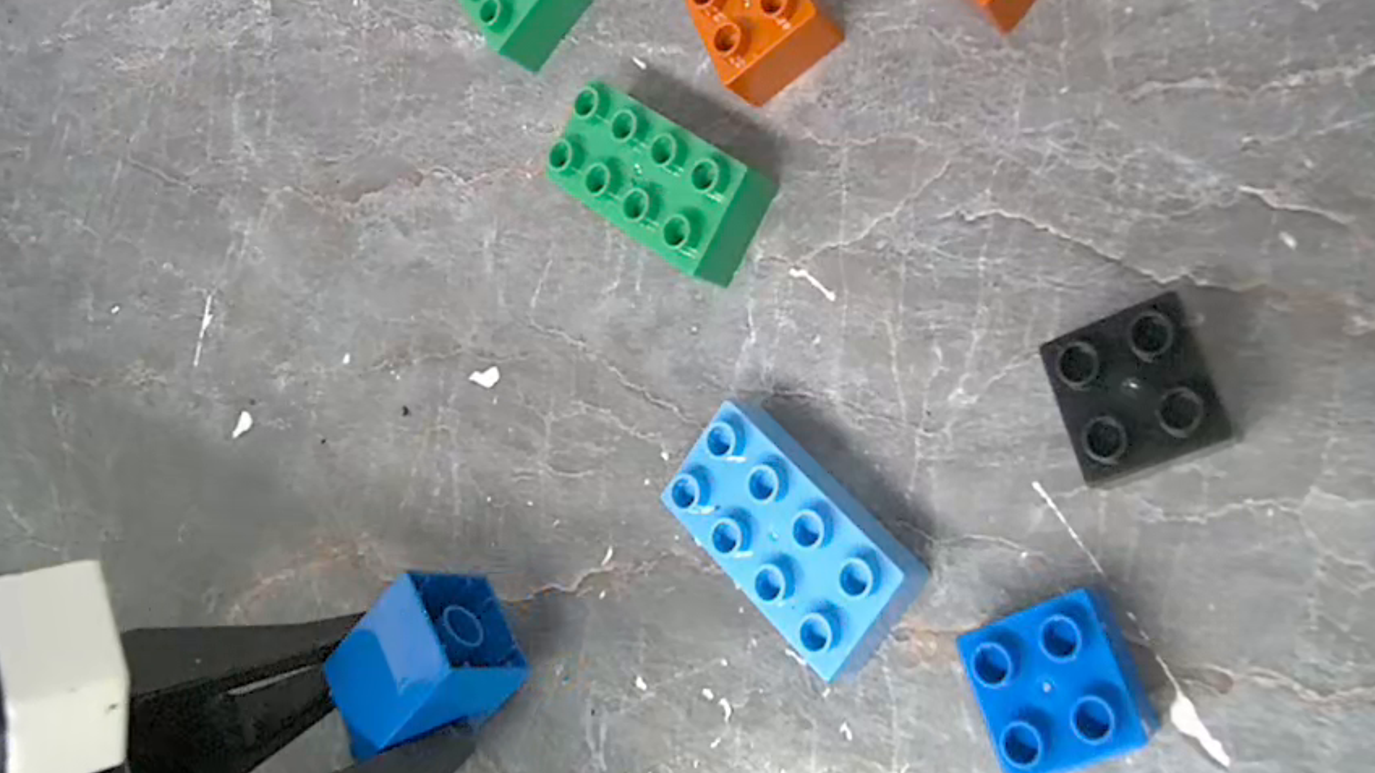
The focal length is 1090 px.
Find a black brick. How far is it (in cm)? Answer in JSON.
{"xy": [1134, 386], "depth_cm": 23.4}
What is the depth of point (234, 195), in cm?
42.4
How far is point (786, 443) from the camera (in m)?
0.280
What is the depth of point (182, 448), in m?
0.416
